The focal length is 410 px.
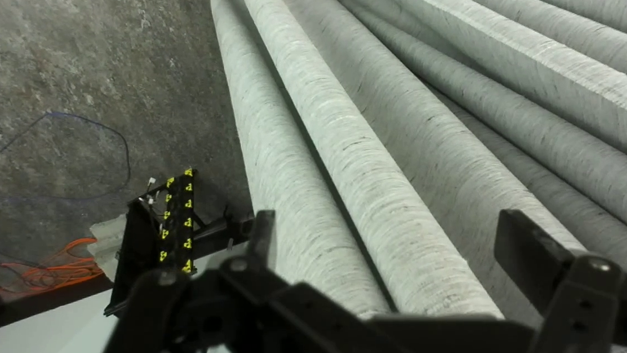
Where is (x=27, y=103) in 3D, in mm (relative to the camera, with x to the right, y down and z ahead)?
(-1166, -298, 1633)

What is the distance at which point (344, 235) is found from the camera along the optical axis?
0.288 meters

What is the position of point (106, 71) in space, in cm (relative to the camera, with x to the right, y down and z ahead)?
(-84.1, -42.8, 163.4)

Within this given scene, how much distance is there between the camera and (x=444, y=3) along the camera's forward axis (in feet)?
1.728

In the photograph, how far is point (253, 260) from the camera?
11.9 cm

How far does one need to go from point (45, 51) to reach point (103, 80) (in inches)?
8.66

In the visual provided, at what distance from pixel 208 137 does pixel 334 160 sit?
1655mm

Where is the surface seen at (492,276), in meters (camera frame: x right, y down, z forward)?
(0.137, 0.077, 0.317)

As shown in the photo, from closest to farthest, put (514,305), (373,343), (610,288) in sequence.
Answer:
(373,343)
(610,288)
(514,305)

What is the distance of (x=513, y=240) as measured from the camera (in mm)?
147

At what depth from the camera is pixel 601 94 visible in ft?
1.118

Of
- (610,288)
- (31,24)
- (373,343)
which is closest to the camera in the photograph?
(373,343)

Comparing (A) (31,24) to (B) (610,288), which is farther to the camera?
(A) (31,24)

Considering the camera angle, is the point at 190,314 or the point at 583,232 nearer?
the point at 190,314

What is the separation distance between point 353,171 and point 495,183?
0.127 m

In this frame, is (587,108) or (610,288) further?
(587,108)

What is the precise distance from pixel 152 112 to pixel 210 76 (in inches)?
11.97

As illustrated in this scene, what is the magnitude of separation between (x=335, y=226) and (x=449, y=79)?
347mm

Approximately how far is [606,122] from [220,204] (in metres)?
1.911

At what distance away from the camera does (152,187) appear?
77.44 inches

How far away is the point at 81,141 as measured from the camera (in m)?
1.772

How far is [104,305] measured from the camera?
2126 millimetres

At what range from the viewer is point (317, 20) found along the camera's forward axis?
2.640 ft
